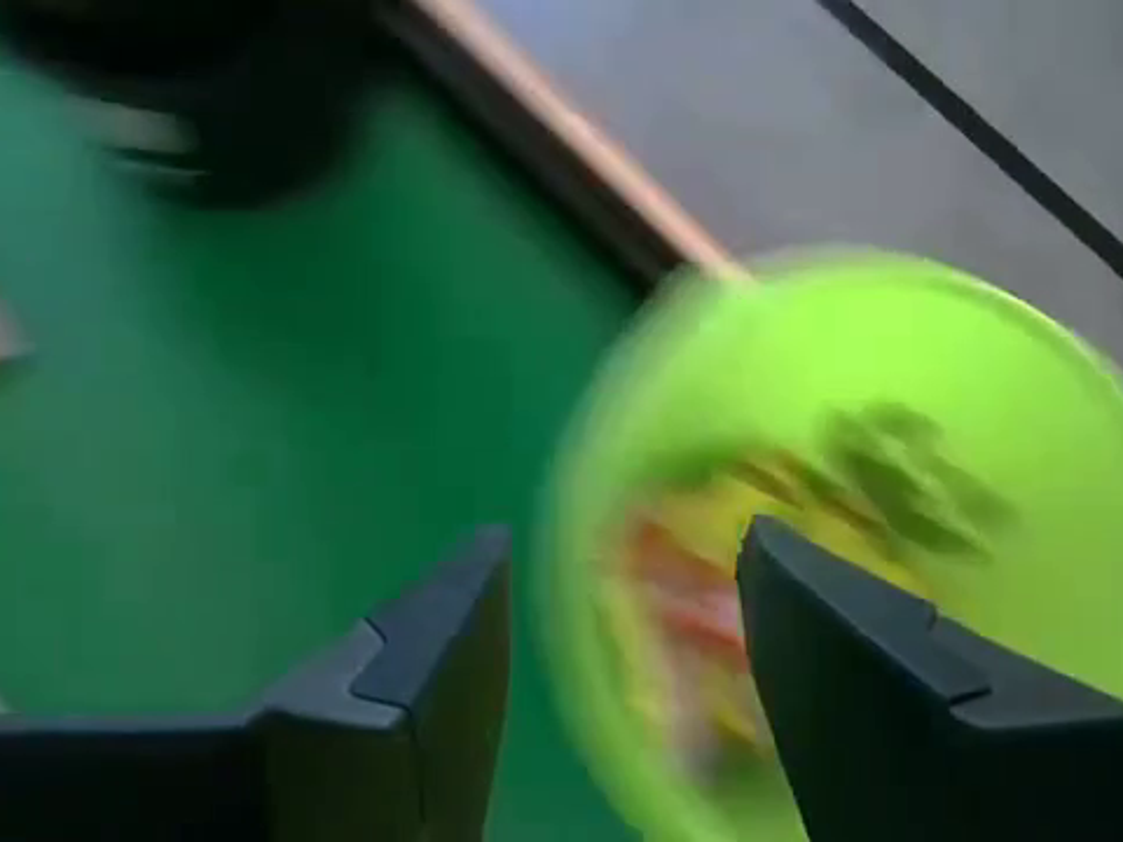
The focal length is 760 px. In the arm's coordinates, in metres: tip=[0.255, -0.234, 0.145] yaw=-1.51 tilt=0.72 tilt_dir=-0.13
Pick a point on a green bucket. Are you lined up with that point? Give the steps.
Green bucket: pixel (901, 515)
Where the gripper would land, going straight down: (564, 599)
Gap right in the picture: about 0.124 m
Gap up in the picture: about 0.037 m
Picture right, in the arm's axes = (cos(yaw), sin(yaw)) = (cos(-1.51), sin(-1.51)) = (0.061, -0.998)
Picture up, in the arm's axes = (-sin(yaw), cos(yaw)) = (0.998, 0.061)
Move = gap right * picture right + gap up * picture up = 0.124 * (0.061, -0.998) + 0.037 * (0.998, 0.061) = (0.044, -0.121) m
New position = tip + move = (0.255, -0.234) + (0.044, -0.121) = (0.299, -0.355) m
Length of the move = sqrt(0.044^2 + (-0.121)^2) = 0.129 m
Lined up (within 0.02 m)? 0.129 >= 0.02, so no
